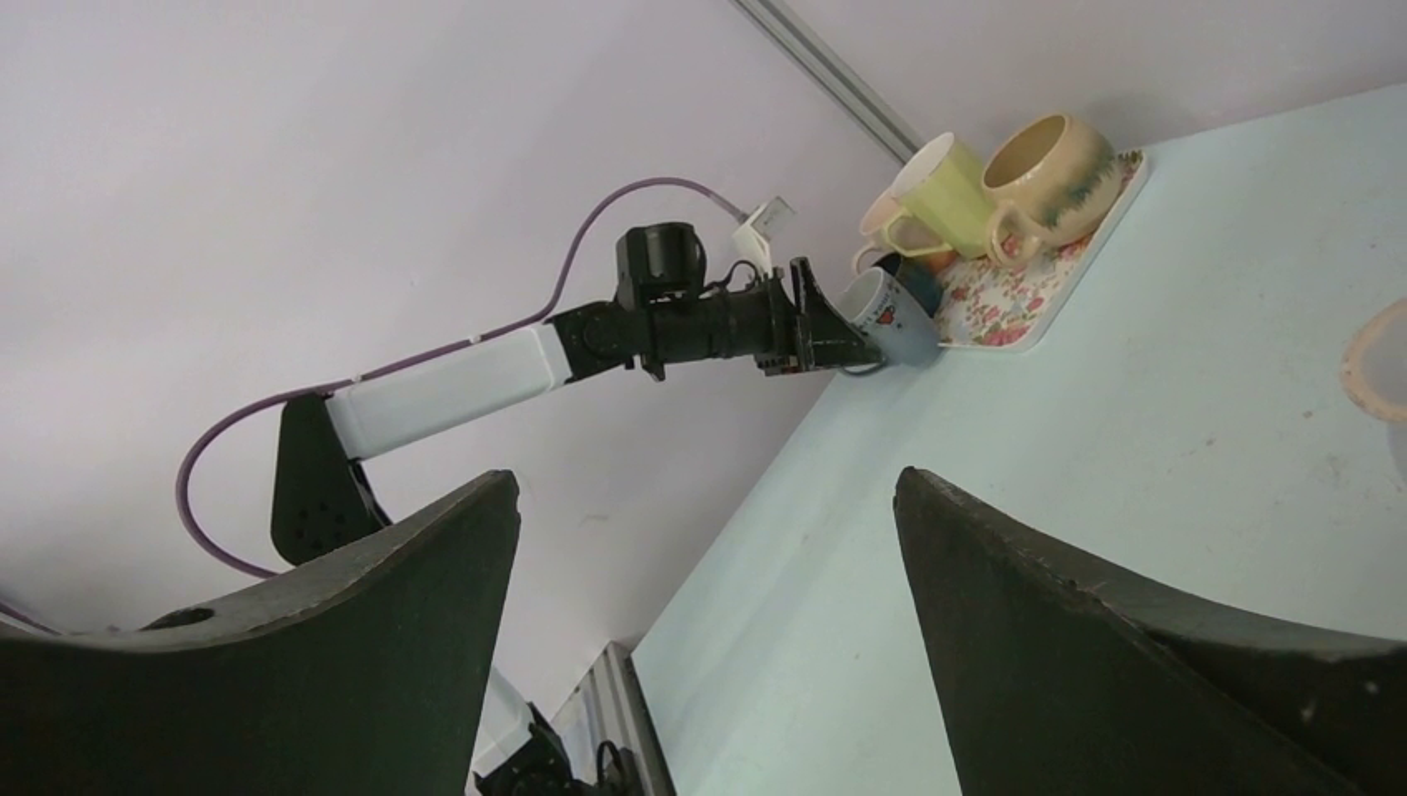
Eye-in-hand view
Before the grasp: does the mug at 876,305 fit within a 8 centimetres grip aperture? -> yes
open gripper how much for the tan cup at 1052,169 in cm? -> around 9.8 centimetres
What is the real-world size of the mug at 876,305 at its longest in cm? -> around 10.6 centimetres
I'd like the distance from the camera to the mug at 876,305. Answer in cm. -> around 65.0 centimetres
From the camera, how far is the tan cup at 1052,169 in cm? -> around 56.6 centimetres
